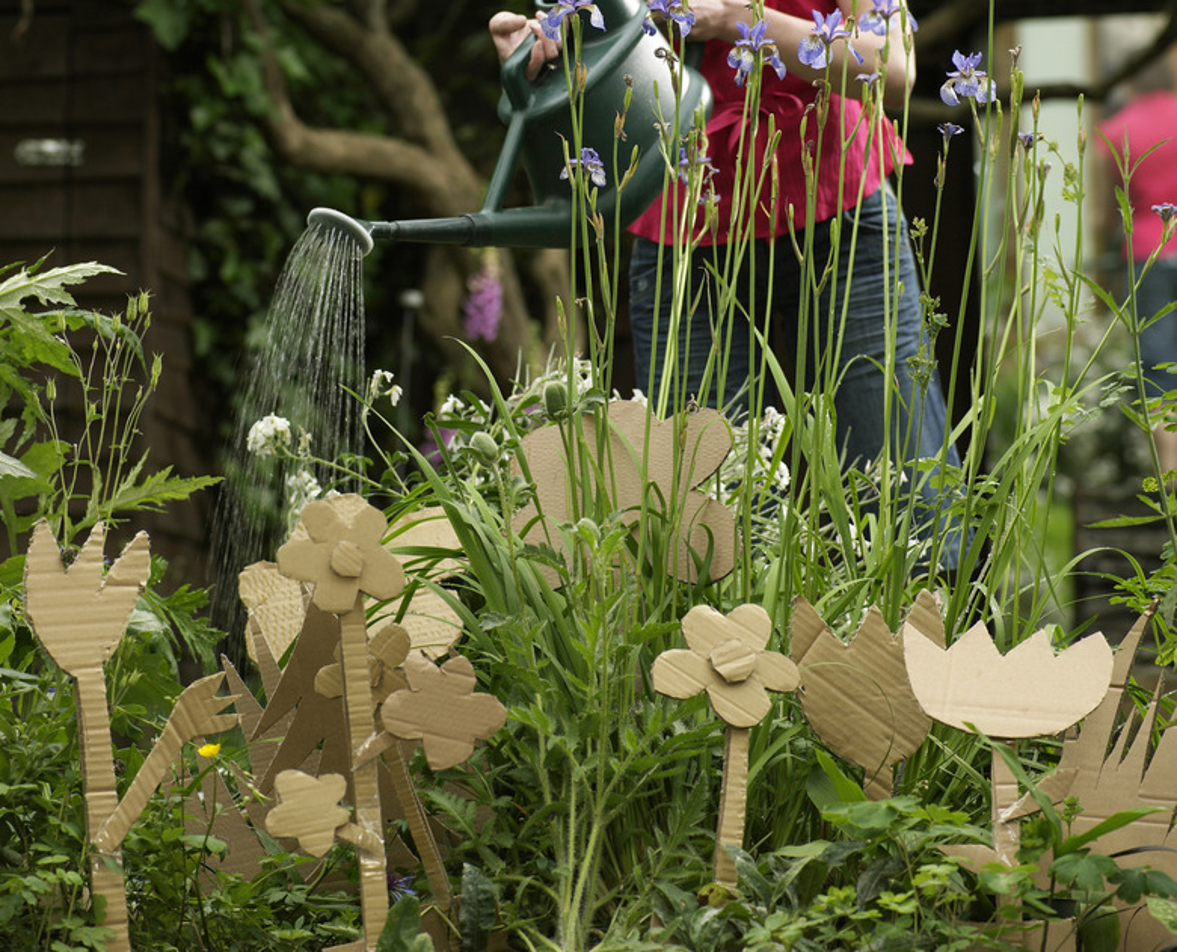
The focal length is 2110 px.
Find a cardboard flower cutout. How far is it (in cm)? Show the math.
Position in the image: (729, 696)
Endpoints: (726, 617), (732, 886)
Size in the image = √((732 - 726)² + (886 - 617)²) = 269 px
True size ≈ 26.7 cm
Depth = focal length × true size / size in the image = 2110 × 26.7 / 269 = 209.4 cm
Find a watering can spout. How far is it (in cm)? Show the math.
Position in the image: (454, 230)
Endpoints: (310, 227), (569, 224)
Size in the image = √((569 - 310)² + (227 - 224)²) = 259 px
True size ≈ 33.8 cm
Depth = focal length × true size / size in the image = 2110 × 33.8 / 259 = 275.4 cm
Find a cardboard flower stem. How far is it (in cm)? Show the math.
Position in the image: (418, 827)
Endpoints: (385, 735), (448, 912)
Size in the image = √((448 - 385)² + (912 - 735)²) = 188 px
True size ≈ 19.3 cm
Depth = focal length × true size / size in the image = 2110 × 19.3 / 188 = 216.6 cm
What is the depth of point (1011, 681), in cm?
212.6
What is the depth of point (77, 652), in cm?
207.4
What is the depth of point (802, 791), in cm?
226.1
